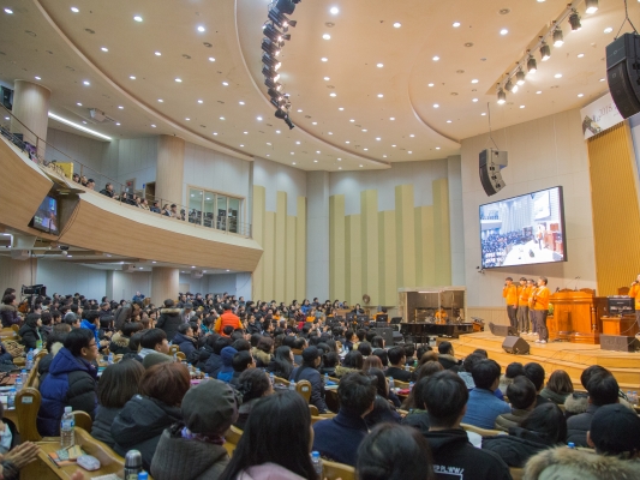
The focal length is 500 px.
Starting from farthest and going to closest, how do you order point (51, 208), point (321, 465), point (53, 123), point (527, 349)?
1. point (53, 123)
2. point (51, 208)
3. point (527, 349)
4. point (321, 465)

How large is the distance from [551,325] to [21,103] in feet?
50.2

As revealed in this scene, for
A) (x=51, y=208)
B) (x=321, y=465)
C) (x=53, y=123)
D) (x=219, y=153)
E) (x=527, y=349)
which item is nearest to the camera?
(x=321, y=465)

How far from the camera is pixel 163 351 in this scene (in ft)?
16.1

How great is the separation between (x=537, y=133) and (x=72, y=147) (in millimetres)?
16806

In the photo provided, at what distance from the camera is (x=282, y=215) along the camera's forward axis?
22.5 m

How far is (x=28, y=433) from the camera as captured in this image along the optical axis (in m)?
3.33

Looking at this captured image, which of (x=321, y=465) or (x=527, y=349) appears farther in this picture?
(x=527, y=349)

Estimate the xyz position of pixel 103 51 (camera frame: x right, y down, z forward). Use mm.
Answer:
(-5428, -4755, 12656)

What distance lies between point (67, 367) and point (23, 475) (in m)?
1.00

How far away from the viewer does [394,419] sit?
3.22m

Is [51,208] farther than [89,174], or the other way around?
[89,174]

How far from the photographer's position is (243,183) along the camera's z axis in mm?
21705

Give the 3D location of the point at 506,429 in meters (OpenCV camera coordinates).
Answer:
(1.19, 1.21, 3.14)

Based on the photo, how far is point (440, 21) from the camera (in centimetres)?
1100

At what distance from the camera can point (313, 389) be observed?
4.62 m

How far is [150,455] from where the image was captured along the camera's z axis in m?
2.48

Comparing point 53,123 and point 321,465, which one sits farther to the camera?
point 53,123

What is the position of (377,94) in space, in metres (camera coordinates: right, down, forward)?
(1.74, -4.38, 14.88)

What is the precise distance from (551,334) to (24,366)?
10614 millimetres

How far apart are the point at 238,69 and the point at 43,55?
188 inches

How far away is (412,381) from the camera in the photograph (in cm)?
535

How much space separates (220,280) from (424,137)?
10690 millimetres
